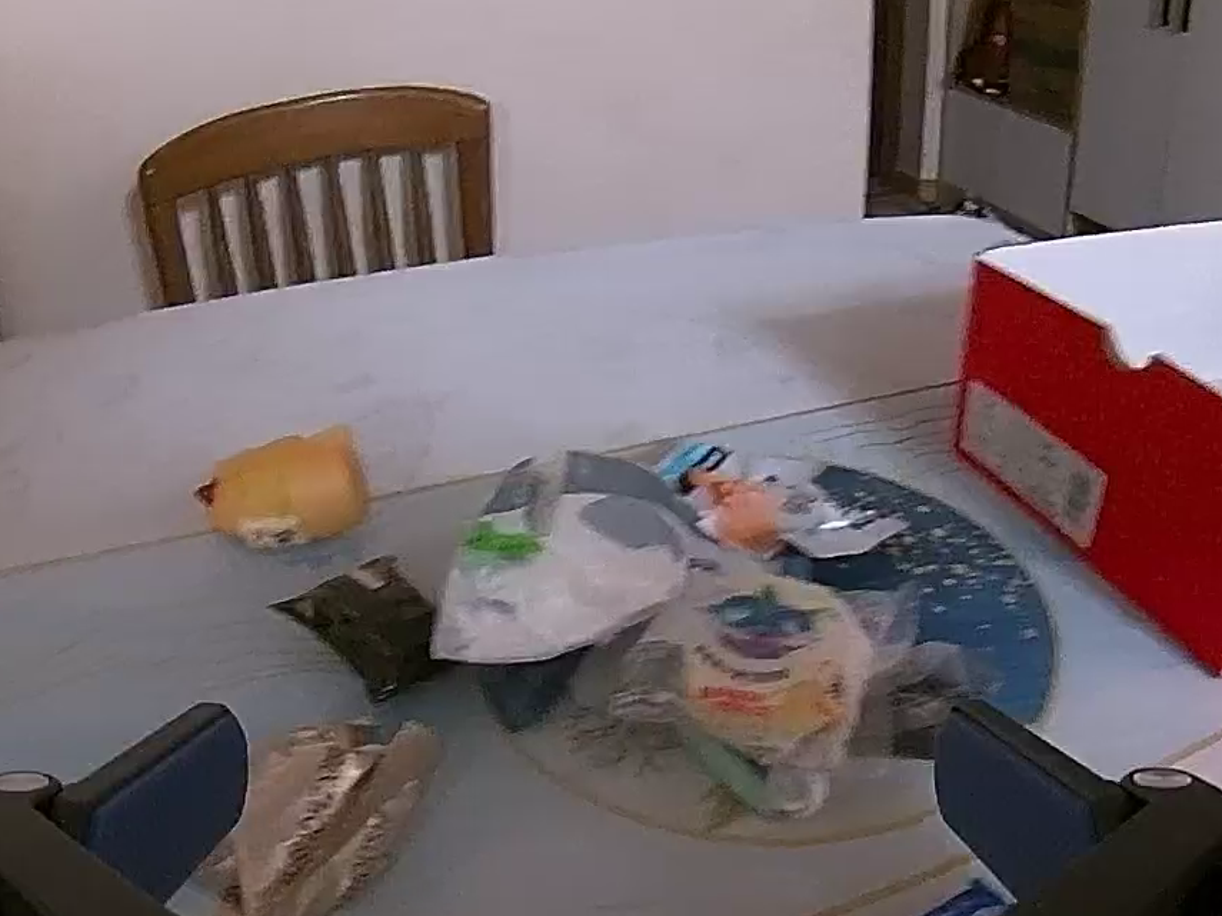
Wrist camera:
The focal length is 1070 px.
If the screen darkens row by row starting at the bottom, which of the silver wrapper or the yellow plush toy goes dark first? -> The silver wrapper
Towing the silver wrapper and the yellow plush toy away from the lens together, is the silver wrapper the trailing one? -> Yes
